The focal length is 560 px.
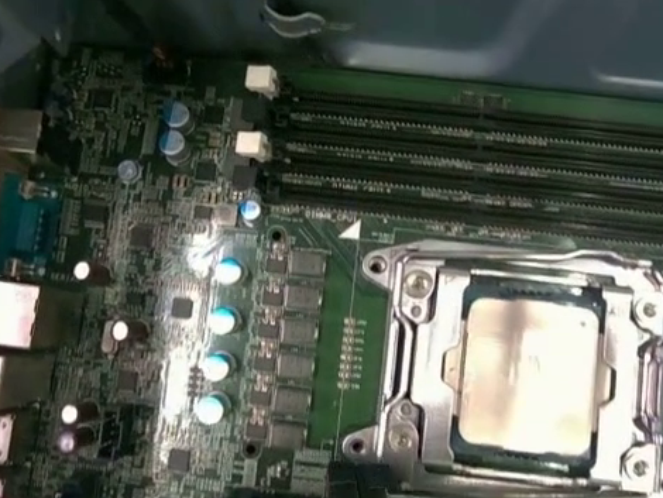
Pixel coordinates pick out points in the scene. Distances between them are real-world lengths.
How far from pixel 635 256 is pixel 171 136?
0.491 feet

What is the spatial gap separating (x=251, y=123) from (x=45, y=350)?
0.09 metres

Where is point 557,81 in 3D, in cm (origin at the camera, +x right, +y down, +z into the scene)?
(7.2, -5.3, 18.1)

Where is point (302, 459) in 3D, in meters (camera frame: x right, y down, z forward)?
(-0.009, 0.065, 0.169)

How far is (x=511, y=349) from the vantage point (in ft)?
0.54

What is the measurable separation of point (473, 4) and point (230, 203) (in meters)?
0.09

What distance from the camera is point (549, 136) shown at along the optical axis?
0.593 feet

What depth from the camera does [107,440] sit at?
161 mm

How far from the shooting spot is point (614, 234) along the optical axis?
17.7 cm

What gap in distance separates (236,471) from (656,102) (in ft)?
0.58

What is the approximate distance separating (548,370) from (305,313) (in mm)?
74

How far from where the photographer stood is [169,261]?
177mm

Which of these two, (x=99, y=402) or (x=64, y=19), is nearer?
(x=64, y=19)

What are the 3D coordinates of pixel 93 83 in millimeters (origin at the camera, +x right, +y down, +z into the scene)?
(-79, -55, 186)

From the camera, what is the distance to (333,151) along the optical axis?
0.592ft

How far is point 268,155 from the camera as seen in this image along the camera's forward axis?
0.555 ft

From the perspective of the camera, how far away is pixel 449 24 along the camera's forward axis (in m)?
0.17

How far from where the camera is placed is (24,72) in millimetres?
173

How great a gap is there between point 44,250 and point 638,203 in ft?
0.62

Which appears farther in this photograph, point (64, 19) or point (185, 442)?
point (185, 442)

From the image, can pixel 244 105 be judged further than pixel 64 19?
Yes
